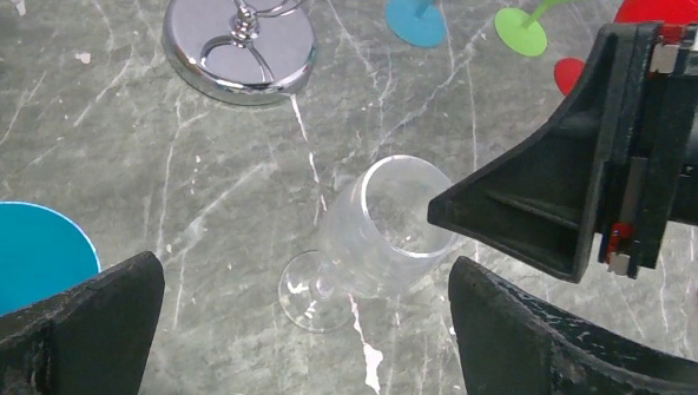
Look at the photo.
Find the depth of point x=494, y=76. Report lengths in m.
About 0.593 meters.

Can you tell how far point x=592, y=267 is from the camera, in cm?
About 52.3 centimeters.

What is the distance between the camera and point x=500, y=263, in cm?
About 48.8 centimeters.

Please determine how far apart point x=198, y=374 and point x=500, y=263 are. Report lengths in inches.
About 11.4 inches.

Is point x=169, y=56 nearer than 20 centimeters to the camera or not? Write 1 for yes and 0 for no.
0

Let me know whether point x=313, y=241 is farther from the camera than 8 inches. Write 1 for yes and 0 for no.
1

